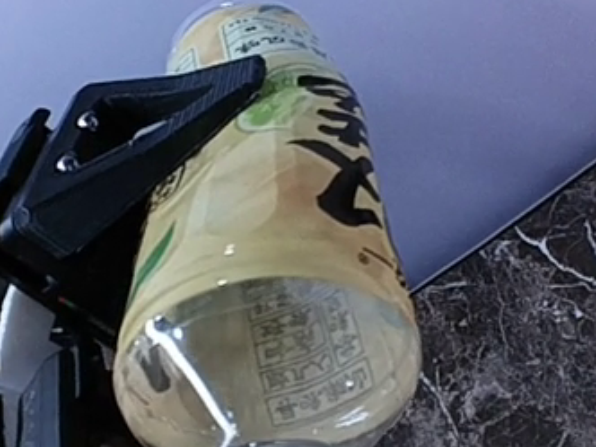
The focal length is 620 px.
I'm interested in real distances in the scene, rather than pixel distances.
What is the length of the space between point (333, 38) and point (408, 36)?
0.067 meters

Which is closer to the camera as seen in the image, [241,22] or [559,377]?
[241,22]

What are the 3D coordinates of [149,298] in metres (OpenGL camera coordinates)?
(-0.028, -0.014, -0.115)

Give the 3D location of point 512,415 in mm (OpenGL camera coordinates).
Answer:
(165, -147, -438)

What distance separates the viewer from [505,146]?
0.579 m

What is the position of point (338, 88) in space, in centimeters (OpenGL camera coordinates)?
(1.1, 3.7, -16.7)

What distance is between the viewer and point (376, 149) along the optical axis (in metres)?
0.551

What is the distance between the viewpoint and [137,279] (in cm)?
12.7

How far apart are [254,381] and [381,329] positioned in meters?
0.025

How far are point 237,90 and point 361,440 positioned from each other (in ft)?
0.303

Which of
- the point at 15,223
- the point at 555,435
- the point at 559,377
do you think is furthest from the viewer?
the point at 559,377

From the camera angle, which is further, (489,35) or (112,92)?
(489,35)

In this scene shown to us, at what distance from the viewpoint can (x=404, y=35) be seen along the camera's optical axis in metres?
0.500

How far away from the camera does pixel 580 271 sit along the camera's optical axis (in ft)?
1.604

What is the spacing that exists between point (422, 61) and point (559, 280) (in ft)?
0.733

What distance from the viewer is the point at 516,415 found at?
0.437m

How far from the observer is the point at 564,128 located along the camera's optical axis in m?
0.582

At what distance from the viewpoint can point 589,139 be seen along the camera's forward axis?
0.595m

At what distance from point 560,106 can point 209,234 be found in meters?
0.542

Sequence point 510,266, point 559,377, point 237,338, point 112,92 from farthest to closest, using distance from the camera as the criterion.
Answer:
1. point 510,266
2. point 559,377
3. point 112,92
4. point 237,338

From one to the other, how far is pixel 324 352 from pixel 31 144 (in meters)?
0.136

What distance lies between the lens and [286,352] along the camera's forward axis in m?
0.106

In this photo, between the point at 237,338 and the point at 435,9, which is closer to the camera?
the point at 237,338
